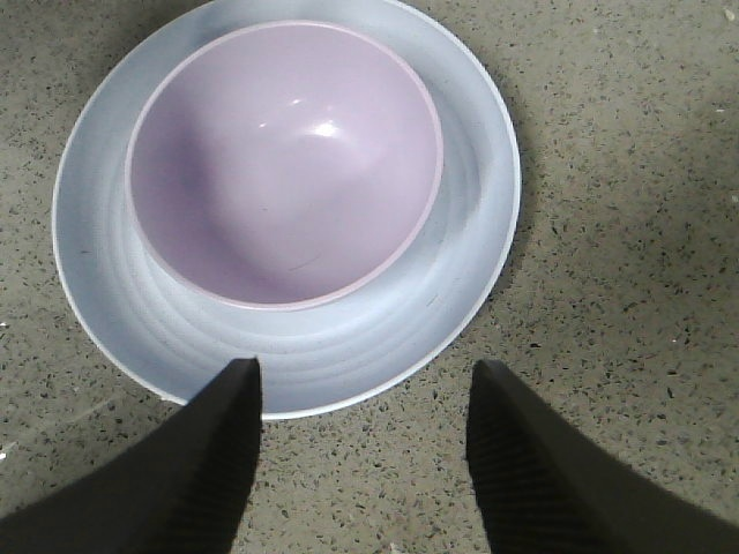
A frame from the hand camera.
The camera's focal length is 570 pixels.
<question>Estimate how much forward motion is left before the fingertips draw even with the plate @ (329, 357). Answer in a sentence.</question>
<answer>It's 11cm.</answer>
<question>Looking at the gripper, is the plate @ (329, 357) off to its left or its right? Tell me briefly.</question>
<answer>Looks like left.</answer>
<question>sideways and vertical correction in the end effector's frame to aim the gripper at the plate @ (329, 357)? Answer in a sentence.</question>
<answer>Move the gripper 2cm left and 6cm down.</answer>
